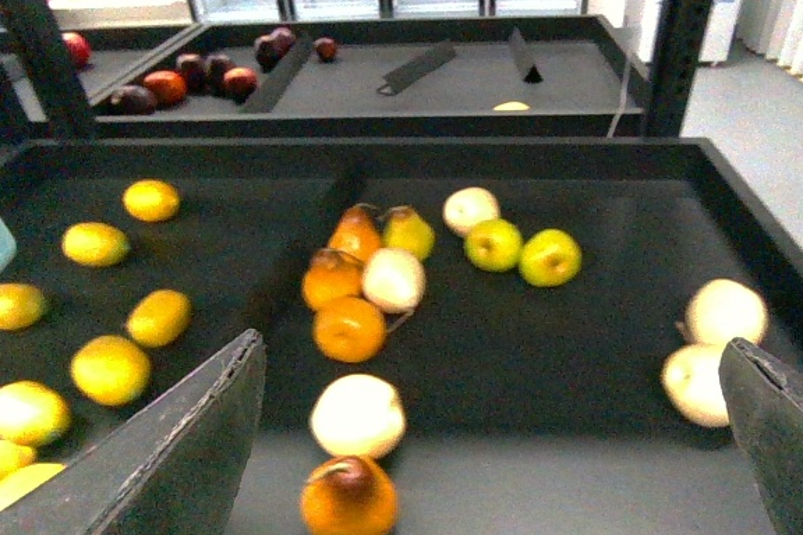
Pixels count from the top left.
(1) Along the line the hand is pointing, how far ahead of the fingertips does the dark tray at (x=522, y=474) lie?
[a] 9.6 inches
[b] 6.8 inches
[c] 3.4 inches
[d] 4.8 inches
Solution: [a] 9.6 inches
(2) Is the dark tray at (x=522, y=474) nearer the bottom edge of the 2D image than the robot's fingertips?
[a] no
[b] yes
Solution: [b] yes
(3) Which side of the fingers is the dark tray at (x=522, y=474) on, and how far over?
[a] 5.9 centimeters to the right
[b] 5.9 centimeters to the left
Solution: [a] 5.9 centimeters to the right
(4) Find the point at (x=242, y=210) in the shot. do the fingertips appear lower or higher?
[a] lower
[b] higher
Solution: [a] lower
